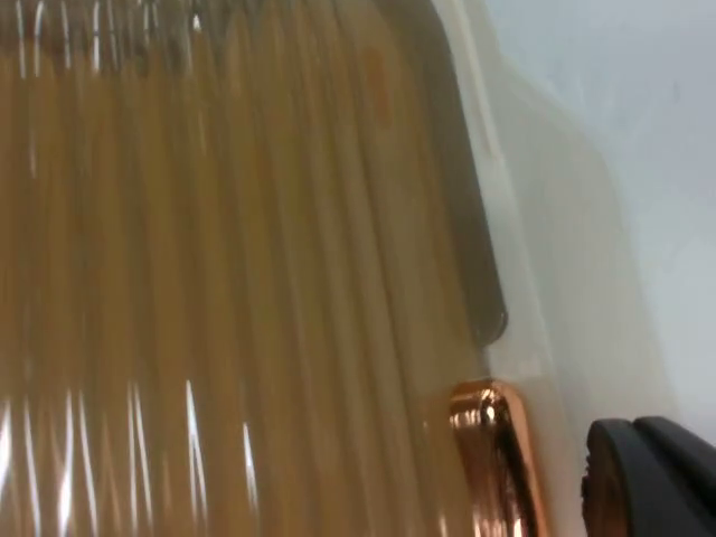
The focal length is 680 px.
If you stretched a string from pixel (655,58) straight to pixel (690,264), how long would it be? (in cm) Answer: Straight line: 8.2 cm.
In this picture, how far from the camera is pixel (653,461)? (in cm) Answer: The camera is 10.0 cm from pixel (653,461).
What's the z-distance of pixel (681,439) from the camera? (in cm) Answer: Roughly 10.9 cm from the viewpoint.
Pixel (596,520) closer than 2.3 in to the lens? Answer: No
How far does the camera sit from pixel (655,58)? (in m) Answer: Pixel (655,58) sits about 0.268 m away.
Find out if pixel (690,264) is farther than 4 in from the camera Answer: Yes
